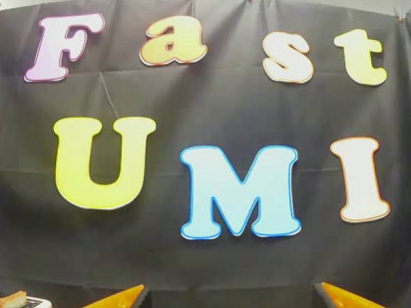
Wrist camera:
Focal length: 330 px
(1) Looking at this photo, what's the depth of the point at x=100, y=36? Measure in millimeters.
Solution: It's 1123mm away.
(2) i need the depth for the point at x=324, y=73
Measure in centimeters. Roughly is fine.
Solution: Roughly 99cm.
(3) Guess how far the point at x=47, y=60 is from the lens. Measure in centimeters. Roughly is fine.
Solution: It's about 111cm away.
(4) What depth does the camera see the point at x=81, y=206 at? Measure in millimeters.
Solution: About 925mm.
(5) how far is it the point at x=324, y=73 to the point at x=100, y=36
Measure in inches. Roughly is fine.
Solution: I get 33in.
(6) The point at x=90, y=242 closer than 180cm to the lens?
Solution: Yes.
